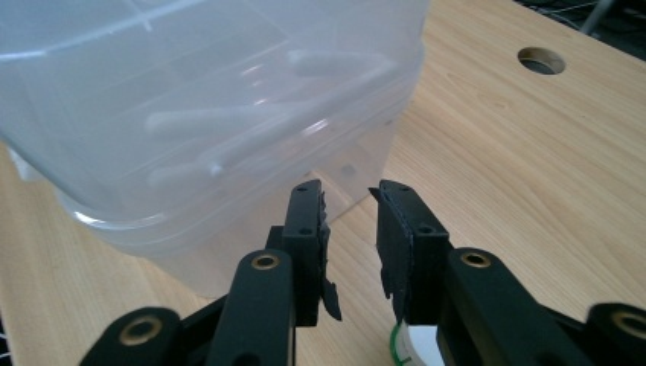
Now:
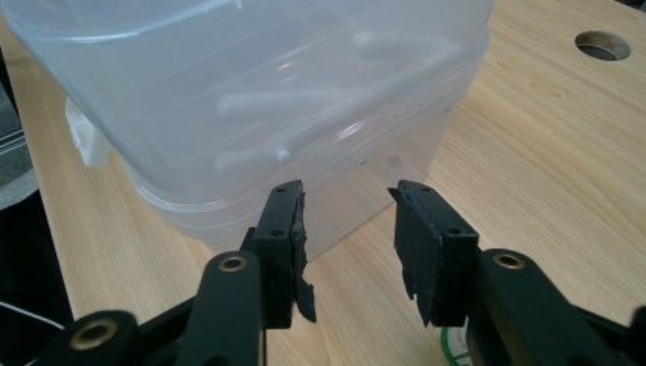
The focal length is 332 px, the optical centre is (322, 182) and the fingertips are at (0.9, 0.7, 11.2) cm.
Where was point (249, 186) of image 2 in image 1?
[185, 201]
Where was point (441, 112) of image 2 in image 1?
[382, 124]
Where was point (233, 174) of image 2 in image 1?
[168, 189]
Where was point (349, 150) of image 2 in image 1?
[287, 163]
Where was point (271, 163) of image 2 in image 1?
[207, 178]
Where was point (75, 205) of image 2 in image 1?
[14, 220]
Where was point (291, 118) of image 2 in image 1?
[224, 134]
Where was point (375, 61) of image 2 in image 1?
[310, 78]
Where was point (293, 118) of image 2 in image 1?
[226, 134]
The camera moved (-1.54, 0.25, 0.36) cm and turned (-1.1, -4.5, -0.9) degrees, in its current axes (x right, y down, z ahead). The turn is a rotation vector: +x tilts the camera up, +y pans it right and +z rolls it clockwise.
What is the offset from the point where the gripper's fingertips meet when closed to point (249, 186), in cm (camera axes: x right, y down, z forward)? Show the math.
Same point in image 1: (185, 201)
Lens distortion: small
Corrected for the turn = (185, 201) rotated by (1.1, 4.5, 0.9) degrees = (214, 192)
Disparity in x = 214 − 249 = -35 px
Pixels from centre = 214 − 322 = -108 px
Depth = (focal length × move right − pixels from centre × move ahead) / disparity = (332 × (-1.54) − (-108) × 0.36) / (-35) = (-511.28 − (-38.88)) / (-35) = -472.4 / (-35) = 13.5 cm
Right of the camera = (x − centre x) × depth / focal length = (249 − 322) × 13.5 / 332 = -3.0 cm
Down from the camera = (y − centre y) × depth / focal length = (186 − 182) × 13.5 / 332 = 0.2 cm
Offset = (right, down, depth) − fingertips = (-3.0, 0.2, 13.5) − (0.9, 0.7, 11.2) = (-3.9, -0.5, 2.3) cm
Between the fingers? no
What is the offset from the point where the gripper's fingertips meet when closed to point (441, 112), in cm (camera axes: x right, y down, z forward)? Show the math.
Same point in image 1: (382, 124)
Lens distortion: small
Corrected for the turn = (382, 124) rotated by (1.1, 4.5, 0.9) degrees = (411, 117)
Disparity in x = 411 − 441 = -30 px
Pixels from centre = 411 − 322 = 89 px
Depth = (focal length × move right − pixels from centre × move ahead) / disparity = (332 × (-1.54) − 89 × 0.36) / (-30) = (-511.28 − 32.04) / (-30) = -543.32 / (-30) = 18.1 cm
Right of the camera = (x − centre x) × depth / focal length = (441 − 322) × 18.1 / 332 = 6.5 cm
Down from the camera = (y − centre y) × depth / focal length = (112 − 182) × 18.1 / 332 = -3.8 cm
Offset = (right, down, depth) − fingertips = (6.5, -3.8, 18.1) − (0.9, 0.7, 11.2) = (5.6, -4.5, 6.9) cm
Between the fingers? no
